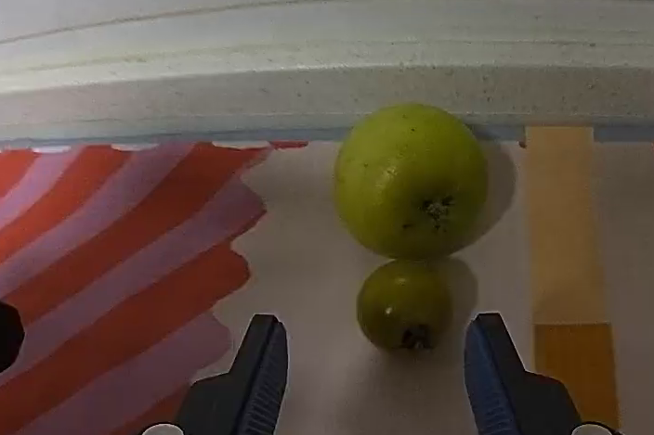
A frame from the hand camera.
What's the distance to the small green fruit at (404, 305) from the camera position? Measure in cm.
15.5 centimetres
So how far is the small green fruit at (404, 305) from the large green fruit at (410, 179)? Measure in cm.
3.6 centimetres
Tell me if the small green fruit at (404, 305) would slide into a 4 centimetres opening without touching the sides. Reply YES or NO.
YES
